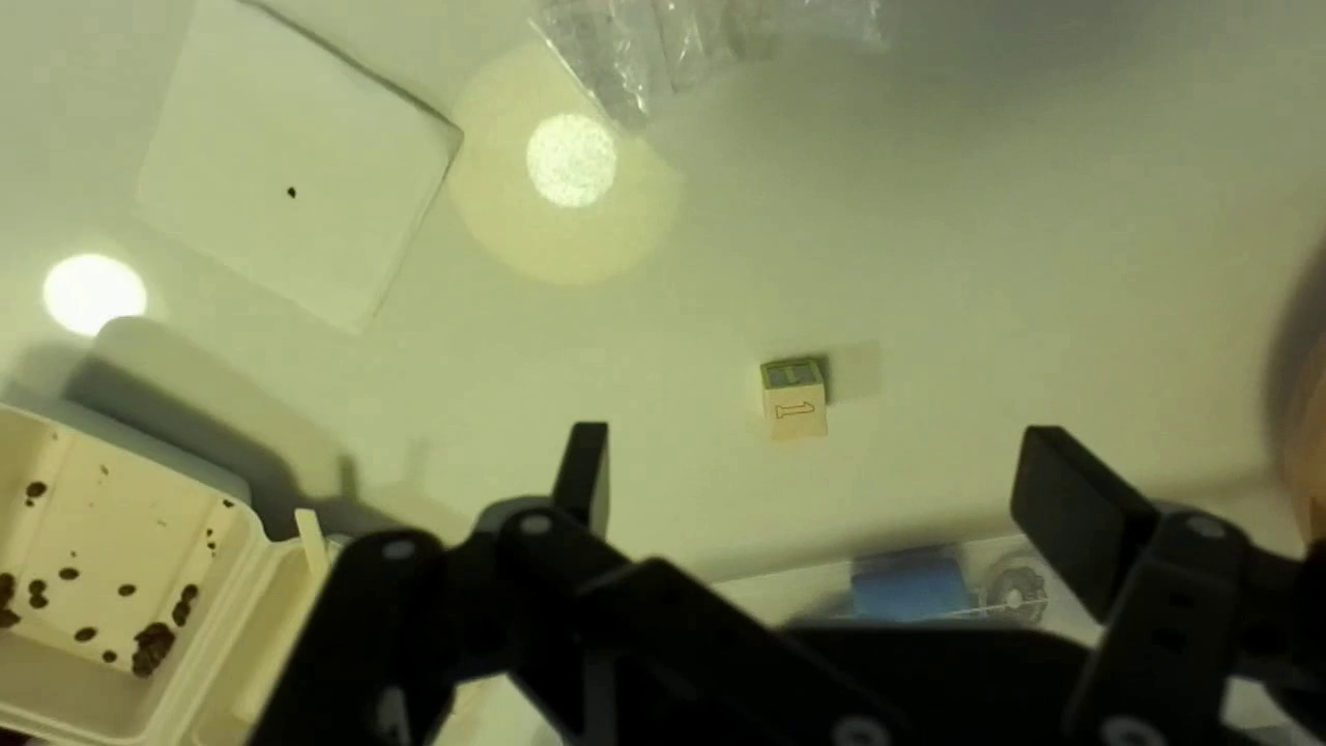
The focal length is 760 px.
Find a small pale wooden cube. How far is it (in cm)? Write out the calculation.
Pixel: (794, 379)
Edges: (791, 361), (797, 437)
Size in pixels = sqrt((797 - 791)^2 + (437 - 361)^2) = 76 px
Real size: about 4.0 cm
Depth = focal length * real size / size in pixels = 760 * 4.0 / 76 = 40.0 cm
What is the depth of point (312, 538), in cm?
40.6
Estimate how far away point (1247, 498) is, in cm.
42.9
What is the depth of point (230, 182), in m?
0.37
